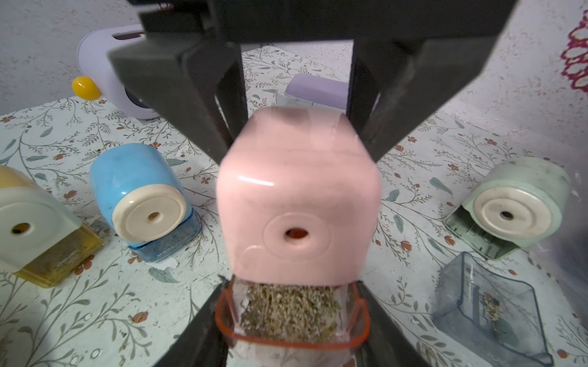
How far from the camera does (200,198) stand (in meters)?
0.248

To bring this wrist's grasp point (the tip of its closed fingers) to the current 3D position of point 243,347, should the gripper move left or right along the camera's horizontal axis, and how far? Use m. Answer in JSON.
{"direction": "left", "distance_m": 0.017}

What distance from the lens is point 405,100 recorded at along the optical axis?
6.0 centimetres

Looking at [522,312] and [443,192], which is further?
[443,192]

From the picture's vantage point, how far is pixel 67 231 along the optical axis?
0.166m

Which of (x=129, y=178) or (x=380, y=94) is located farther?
(x=129, y=178)

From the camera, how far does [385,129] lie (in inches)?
2.78

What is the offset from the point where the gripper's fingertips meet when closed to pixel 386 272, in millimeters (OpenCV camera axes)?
(94, 36, 110)

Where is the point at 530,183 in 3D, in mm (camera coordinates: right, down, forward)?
(196, 3, 168)

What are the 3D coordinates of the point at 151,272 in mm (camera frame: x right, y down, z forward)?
(-129, 80, 190)

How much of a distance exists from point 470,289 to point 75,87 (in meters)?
0.531

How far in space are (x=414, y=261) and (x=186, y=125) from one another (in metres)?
0.240

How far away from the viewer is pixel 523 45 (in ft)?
1.143

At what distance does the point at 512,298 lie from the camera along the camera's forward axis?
0.196 meters

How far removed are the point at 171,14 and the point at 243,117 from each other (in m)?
0.049

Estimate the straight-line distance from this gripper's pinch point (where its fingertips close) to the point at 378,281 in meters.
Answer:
0.140

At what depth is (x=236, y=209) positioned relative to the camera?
0.060 m

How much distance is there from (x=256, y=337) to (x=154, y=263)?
17.2cm

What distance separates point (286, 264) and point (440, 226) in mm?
253

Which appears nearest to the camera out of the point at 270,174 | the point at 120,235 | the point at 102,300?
the point at 270,174

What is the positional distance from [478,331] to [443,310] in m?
0.022

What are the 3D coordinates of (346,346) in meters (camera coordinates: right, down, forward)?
(0.019, 0.053, 0.070)

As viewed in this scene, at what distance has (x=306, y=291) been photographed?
7.9 cm

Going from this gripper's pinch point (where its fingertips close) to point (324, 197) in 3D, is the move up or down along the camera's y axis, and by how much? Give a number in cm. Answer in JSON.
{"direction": "up", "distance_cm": 4.6}

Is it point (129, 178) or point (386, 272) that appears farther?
point (386, 272)

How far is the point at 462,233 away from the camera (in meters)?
0.233

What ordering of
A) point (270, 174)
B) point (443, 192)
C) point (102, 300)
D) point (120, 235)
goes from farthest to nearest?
point (443, 192), point (102, 300), point (120, 235), point (270, 174)
